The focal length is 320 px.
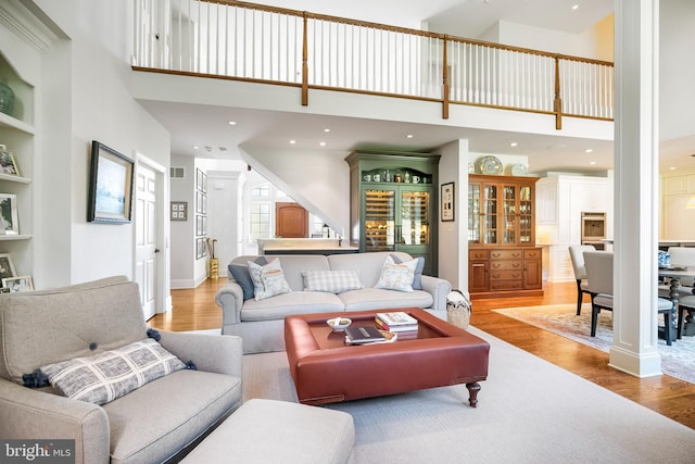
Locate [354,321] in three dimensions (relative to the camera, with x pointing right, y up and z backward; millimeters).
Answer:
(57, -723, -2602)

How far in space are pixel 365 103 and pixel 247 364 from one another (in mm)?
3170

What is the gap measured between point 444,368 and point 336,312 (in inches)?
46.7

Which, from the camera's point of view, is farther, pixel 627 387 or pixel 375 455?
pixel 627 387

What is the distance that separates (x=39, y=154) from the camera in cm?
232

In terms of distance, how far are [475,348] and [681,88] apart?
557cm

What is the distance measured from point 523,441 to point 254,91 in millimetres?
3879

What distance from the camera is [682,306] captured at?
322 cm

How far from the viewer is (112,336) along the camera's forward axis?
1567 millimetres

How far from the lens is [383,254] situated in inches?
156

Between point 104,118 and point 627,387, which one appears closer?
point 627,387

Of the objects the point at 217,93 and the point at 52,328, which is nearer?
the point at 52,328

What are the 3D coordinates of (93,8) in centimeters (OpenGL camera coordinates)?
(-213, 188, -269)

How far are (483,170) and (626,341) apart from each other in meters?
3.84

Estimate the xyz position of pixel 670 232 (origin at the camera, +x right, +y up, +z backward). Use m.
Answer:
(7.17, 0.00, -7.11)

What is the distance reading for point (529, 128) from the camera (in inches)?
181

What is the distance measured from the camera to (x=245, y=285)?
3.24 m

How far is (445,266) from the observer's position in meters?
5.40

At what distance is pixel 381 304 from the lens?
3211 mm

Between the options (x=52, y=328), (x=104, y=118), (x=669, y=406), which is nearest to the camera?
(x=52, y=328)

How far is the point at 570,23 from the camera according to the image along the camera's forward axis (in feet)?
19.1

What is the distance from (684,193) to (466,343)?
8.31m

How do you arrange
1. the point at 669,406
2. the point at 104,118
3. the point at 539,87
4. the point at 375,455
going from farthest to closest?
the point at 539,87, the point at 104,118, the point at 669,406, the point at 375,455
